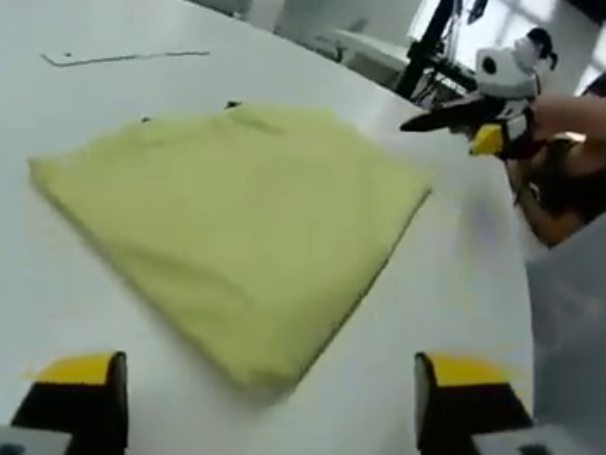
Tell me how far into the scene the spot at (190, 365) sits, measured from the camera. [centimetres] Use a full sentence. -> The z-distance from the camera to the spot at (190, 365) is 14.6cm.
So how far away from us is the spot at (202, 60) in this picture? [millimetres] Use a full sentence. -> The estimated depth of the spot at (202, 60) from the camera is 488mm.
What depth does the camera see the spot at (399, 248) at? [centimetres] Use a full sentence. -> The range from the camera to the spot at (399, 248) is 28.5cm.
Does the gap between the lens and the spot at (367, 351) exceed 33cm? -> no
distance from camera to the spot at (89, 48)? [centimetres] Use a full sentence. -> The spot at (89, 48) appears at a camera distance of 38.3cm.
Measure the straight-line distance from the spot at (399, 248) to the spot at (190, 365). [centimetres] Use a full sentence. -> Measured in 3D, the distance from the spot at (399, 248) to the spot at (190, 365) is 19.3cm.
